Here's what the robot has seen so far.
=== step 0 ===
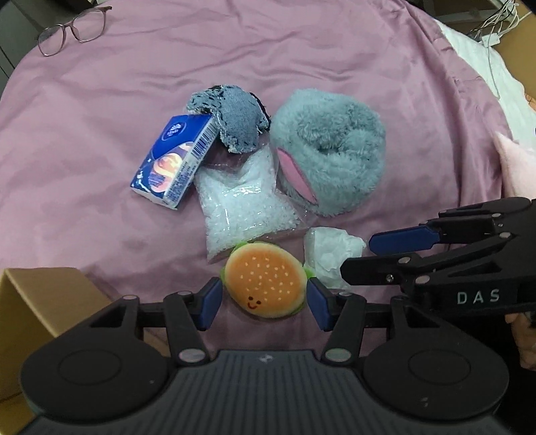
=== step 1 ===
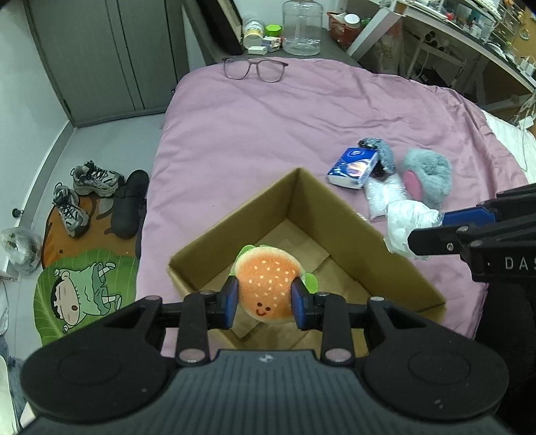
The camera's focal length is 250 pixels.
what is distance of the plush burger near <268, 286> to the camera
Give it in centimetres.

14.4 cm

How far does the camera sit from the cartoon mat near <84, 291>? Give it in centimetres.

66.9 cm

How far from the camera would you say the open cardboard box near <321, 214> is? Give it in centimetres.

25.2 cm

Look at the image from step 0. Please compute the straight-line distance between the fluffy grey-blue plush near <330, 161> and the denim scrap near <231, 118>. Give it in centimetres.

7.6 cm

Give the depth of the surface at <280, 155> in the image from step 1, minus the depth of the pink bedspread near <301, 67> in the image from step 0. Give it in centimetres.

13.4 cm

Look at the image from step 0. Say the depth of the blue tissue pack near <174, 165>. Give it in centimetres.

16.0 cm

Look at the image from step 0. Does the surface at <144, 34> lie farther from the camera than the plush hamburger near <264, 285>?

yes

